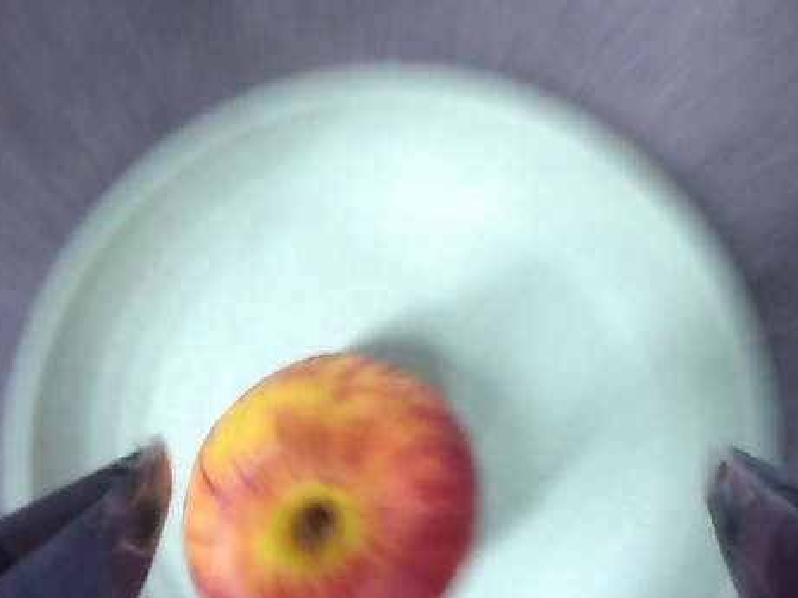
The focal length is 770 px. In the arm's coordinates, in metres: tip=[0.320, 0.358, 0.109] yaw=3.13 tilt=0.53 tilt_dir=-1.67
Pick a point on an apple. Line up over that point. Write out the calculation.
Apple: pixel (331, 502)
Going straight down, the gripper lands at: (434, 460)
Gap right in the image ≈ -0.020 m
Gap up in the image ≈ -0.008 m
Image right, in the arm's axes = (cos(yaw), sin(yaw)) = (cos(3.13), sin(3.13)) = (-1.000, 0.012)
Image up, in the arm's axes = (-sin(yaw), cos(yaw)) = (-0.012, -1.000)
Move = gap right · image right + gap up · image up = -0.020 · (-1.000, 0.012) + (-0.008) · (-0.012, -1.000) = (0.020, 0.008) m
New position = tip + move = (0.320, 0.358) + (0.020, 0.008) = (0.340, 0.366) m
Length of the move = √(0.020² + 0.008²) = 0.022 m
Lined up before moving (within 0.02 m)? 0.022 ≥ 0.02, so no
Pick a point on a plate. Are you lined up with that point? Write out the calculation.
Plate: pixel (442, 221)
Going straight down, the gripper lands at: (434, 460)
Gap right in the image ≈ 0.004 m
Gap up in the image ≈ 0.066 m
Image right, in the arm's axes = (cos(yaw), sin(yaw)) = (cos(3.13), sin(3.13)) = (-1.000, 0.012)
Image up, in the arm's axes = (-sin(yaw), cos(yaw)) = (-0.012, -1.000)
Move = gap right · image right + gap up · image up = 0.004 · (-1.000, 0.012) + 0.066 · (-0.012, -1.000) = (-0.005, -0.066) m
New position = tip + move = (0.320, 0.358) + (-0.005, -0.066) = (0.315, 0.292) m
Length of the move = √((-0.005)² + (-0.066)²) = 0.066 m
Lined up (within 0.02 m)? 0.066 ≥ 0.02, so no
